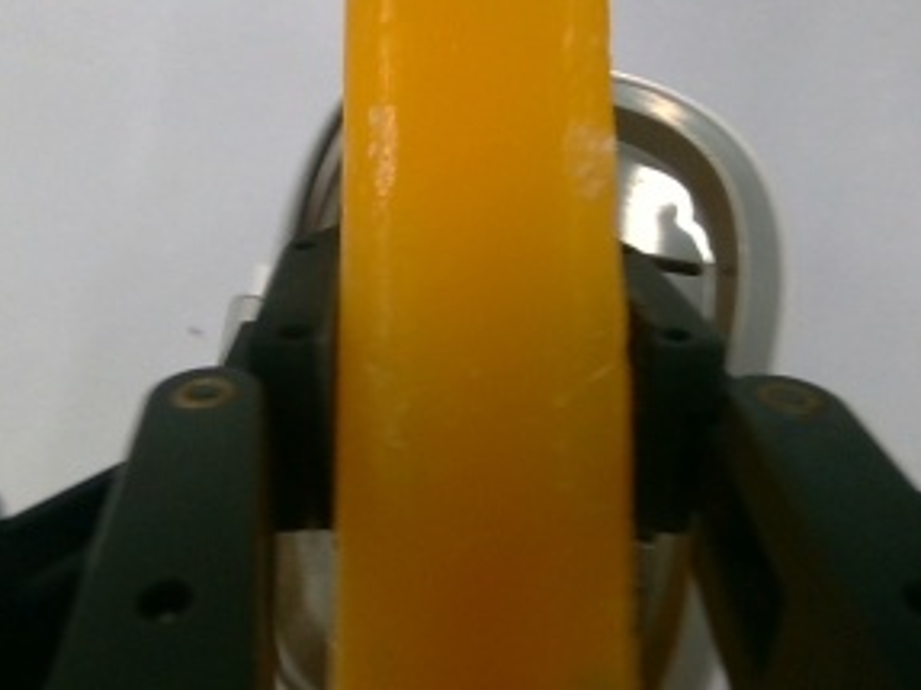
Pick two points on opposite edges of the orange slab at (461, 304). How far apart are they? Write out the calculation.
True size: about 3.1 cm
Edge pixels: (341, 304), (624, 304)
Size in the image = 624 - 341 = 283 px
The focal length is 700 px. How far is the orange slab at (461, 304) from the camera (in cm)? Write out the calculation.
Distance from the camera = focal length * true size / size in the image = 700 * 3.1 / 283 = 7.7 cm
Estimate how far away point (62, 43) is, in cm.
18.1
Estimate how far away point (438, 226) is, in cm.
7.7
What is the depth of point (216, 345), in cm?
17.1
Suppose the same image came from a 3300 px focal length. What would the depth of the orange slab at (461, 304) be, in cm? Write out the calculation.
Distance from the camera = focal length * true size / size in the image = 3300 * 3.1 / 283 = 36.1 cm
